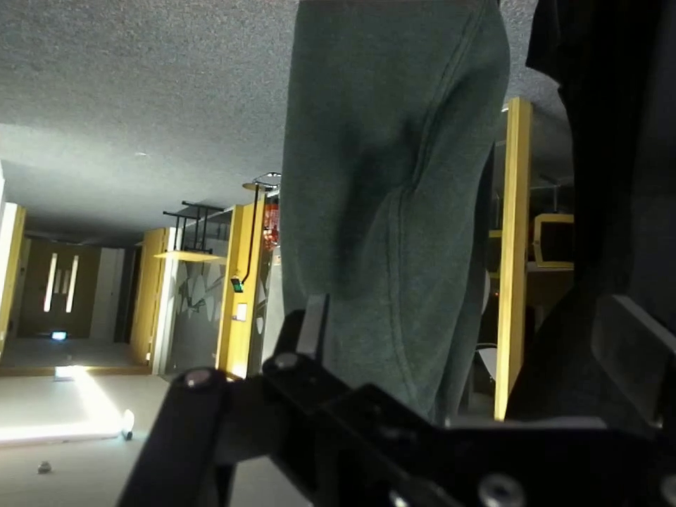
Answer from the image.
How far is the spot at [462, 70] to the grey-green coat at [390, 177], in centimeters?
5.7 centimeters
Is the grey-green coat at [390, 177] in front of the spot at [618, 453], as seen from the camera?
No
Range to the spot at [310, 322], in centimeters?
13.5 centimeters
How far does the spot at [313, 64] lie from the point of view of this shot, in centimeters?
21.1 centimeters
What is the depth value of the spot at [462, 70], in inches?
8.5 inches
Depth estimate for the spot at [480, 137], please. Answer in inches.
8.4 inches
